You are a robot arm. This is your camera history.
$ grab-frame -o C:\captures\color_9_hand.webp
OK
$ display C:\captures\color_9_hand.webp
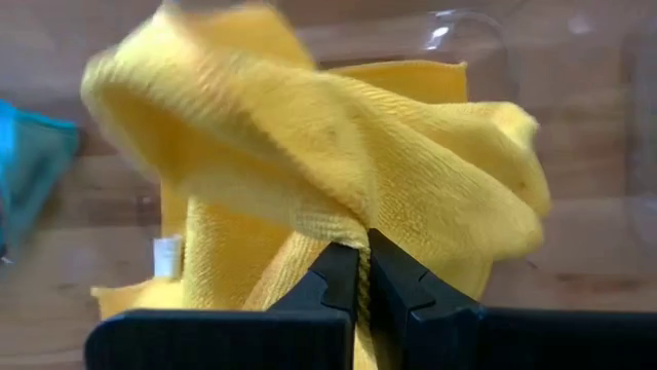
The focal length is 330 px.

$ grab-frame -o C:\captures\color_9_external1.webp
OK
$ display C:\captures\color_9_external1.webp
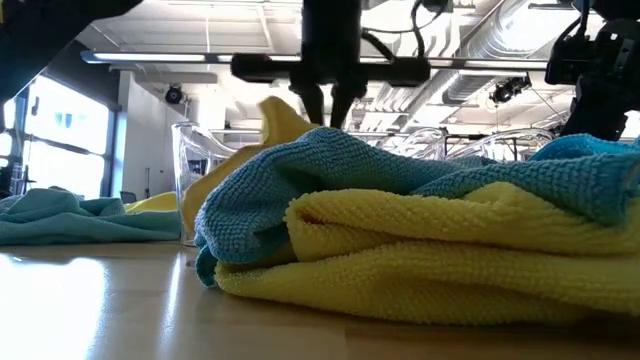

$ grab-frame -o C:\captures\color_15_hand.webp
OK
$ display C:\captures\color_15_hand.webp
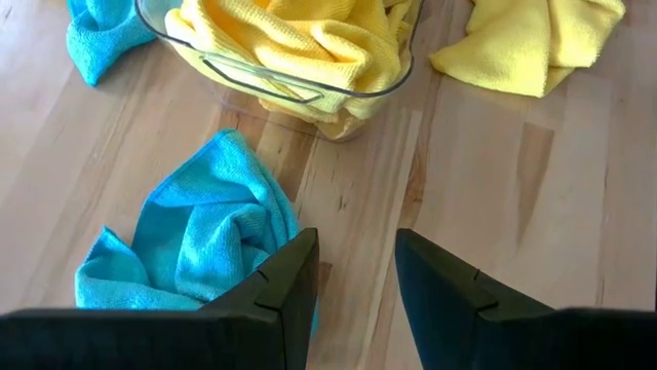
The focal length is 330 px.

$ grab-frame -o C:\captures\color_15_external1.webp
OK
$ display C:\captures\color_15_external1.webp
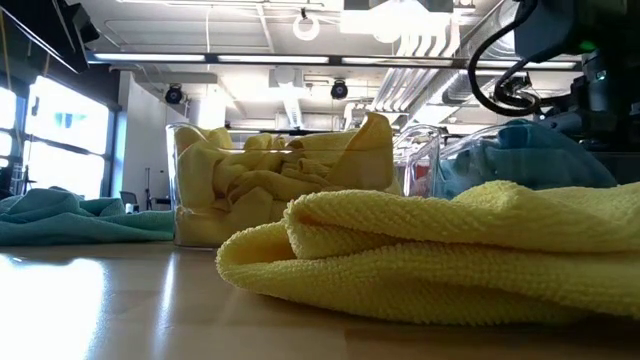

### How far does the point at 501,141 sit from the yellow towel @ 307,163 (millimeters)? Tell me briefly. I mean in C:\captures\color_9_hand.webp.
96 millimetres

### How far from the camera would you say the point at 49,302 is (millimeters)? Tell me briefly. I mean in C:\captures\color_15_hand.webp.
Around 250 millimetres.

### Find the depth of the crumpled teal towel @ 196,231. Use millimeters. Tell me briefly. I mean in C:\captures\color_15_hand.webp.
I'd say 240 millimetres.

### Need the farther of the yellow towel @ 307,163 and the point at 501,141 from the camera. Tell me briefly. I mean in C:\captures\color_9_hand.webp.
It would be the point at 501,141.

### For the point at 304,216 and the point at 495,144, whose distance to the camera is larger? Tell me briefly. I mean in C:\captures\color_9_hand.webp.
Looks like the point at 495,144.

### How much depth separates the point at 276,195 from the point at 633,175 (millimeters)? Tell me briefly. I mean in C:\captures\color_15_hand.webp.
The point at 633,175 is farther by 45 millimetres.

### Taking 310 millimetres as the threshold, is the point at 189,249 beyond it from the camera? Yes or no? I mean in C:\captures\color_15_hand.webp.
no

